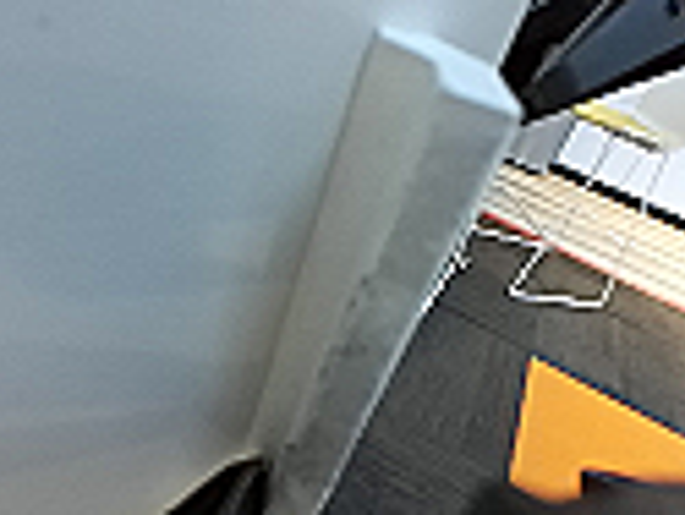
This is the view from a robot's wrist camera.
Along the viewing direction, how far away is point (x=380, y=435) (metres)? That's 1.38 meters.
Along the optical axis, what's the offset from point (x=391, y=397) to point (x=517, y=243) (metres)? Depth difference is 1.10 meters.
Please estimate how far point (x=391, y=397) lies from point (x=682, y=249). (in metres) Roughly 2.59 meters in a straight line.
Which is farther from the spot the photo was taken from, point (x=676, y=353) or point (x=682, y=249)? It's point (x=682, y=249).
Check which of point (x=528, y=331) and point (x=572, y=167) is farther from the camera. Point (x=572, y=167) is the farther one.
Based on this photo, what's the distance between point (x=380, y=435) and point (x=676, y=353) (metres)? 1.59 meters
